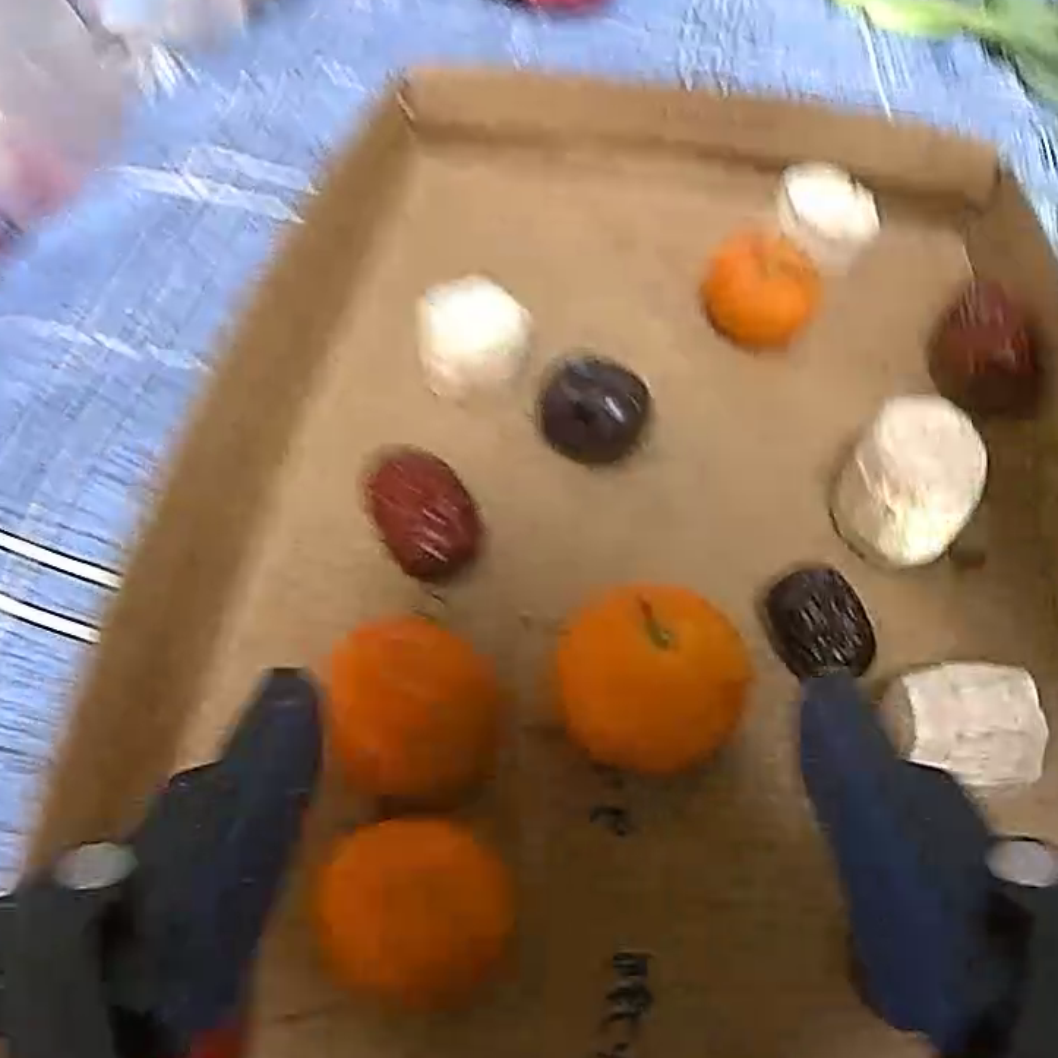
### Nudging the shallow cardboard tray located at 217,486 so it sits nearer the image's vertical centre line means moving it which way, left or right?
right

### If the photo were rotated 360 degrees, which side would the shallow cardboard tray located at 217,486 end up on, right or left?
left

